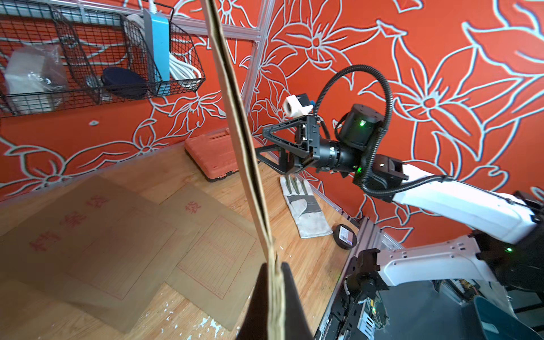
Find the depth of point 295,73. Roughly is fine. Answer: Approximately 76 centimeters.
